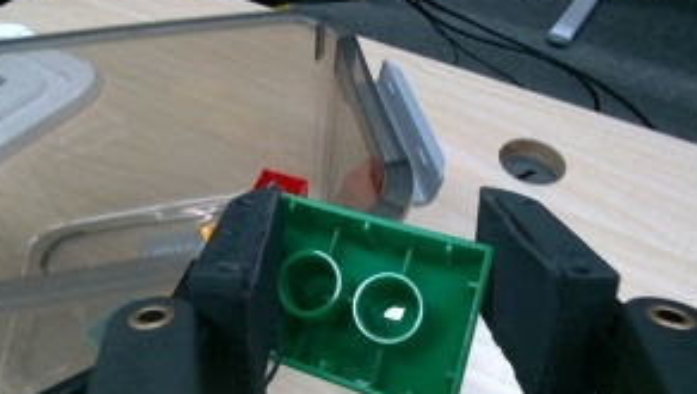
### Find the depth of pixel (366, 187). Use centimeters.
Looks like 24.0 cm.

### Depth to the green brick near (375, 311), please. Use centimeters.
9.3 cm.

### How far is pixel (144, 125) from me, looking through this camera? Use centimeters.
Estimated at 31.1 cm.

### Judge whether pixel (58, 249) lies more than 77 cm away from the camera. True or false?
False

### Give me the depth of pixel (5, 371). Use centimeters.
Approximately 22.8 cm.

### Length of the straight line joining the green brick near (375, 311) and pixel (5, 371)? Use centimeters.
Somewhere around 21.7 cm.

